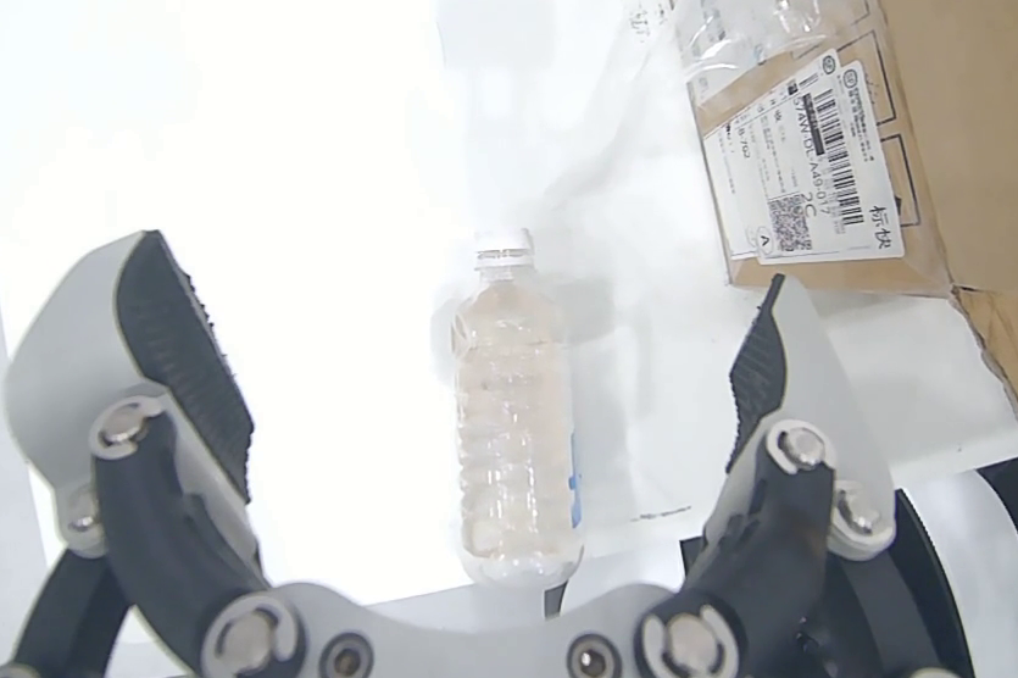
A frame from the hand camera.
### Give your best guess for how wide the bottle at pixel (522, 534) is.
6.1 cm or so.

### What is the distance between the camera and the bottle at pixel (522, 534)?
About 28.9 cm from the camera.

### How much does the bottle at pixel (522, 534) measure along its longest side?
Approximately 17.7 cm.

